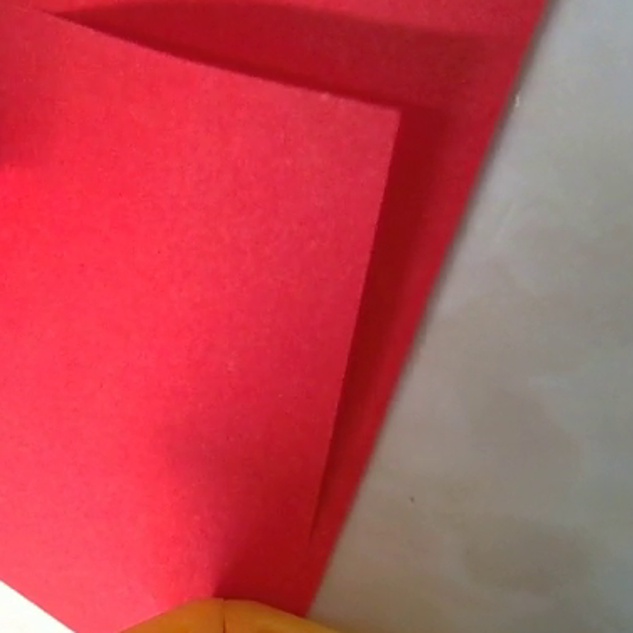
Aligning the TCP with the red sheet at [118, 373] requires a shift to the left.
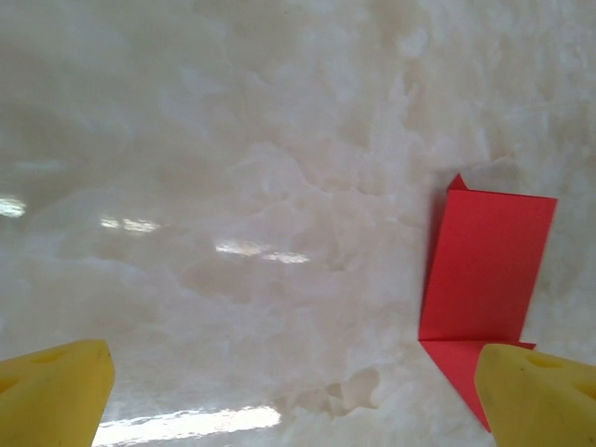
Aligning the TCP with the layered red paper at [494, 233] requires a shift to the right.
